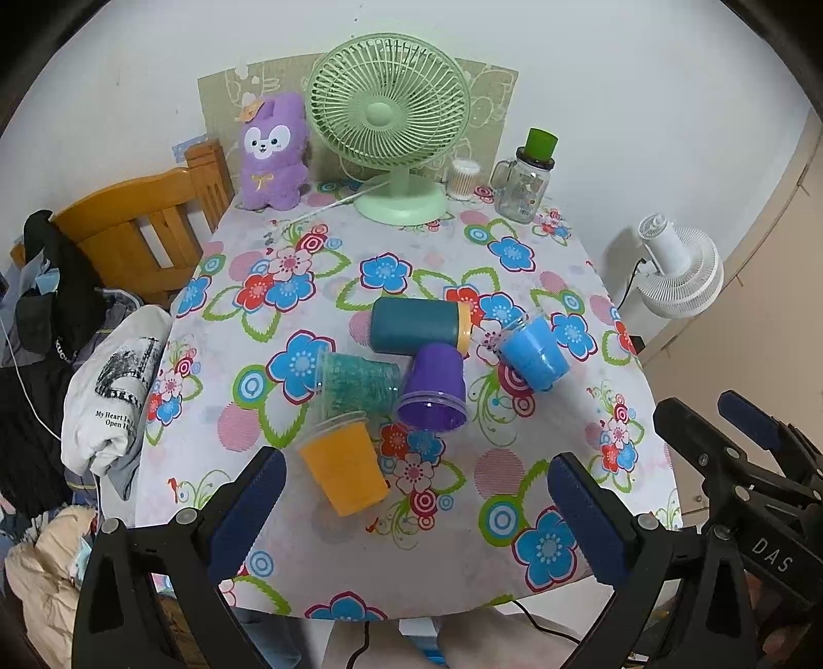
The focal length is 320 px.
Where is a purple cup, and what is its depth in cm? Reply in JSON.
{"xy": [435, 394], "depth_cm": 27.4}
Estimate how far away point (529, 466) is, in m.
0.323
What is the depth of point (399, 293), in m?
0.428
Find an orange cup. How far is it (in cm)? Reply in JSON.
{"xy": [343, 463], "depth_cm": 25.3}
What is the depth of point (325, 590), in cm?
23.8
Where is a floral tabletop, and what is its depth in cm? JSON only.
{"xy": [360, 556], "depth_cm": 26.1}
